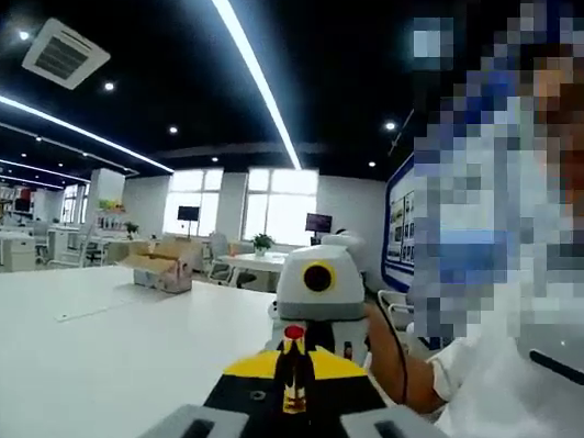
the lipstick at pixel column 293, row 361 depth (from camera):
9.7 centimetres.
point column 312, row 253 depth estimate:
20.3 centimetres.
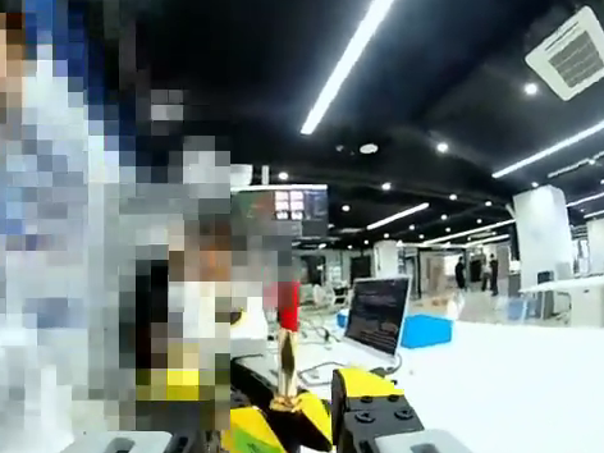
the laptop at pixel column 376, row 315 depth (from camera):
89.5 centimetres.
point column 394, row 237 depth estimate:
580.0 centimetres.
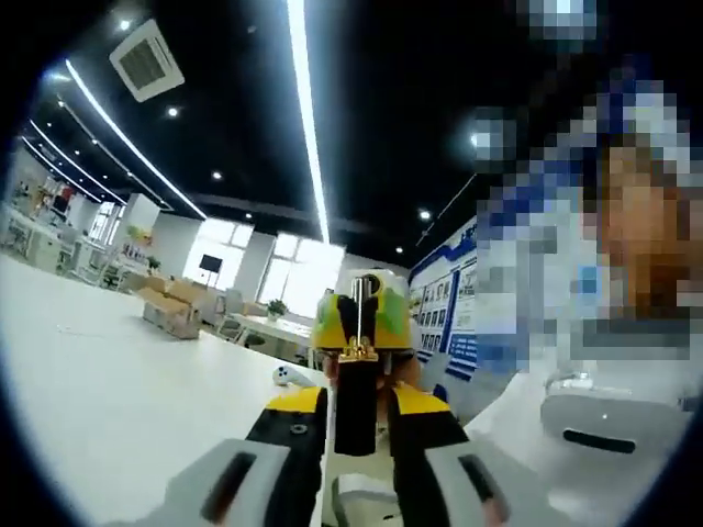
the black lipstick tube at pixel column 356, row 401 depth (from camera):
8.9 centimetres.
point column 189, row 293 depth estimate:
73.4 centimetres.
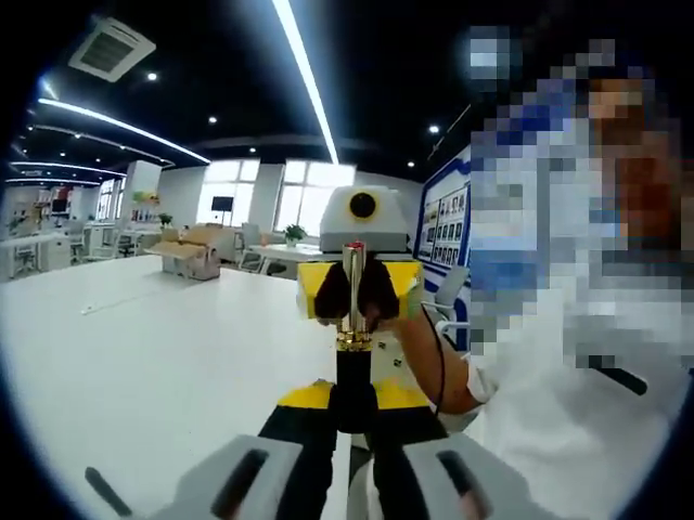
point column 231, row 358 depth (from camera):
31.6 centimetres.
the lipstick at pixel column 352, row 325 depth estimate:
9.5 centimetres.
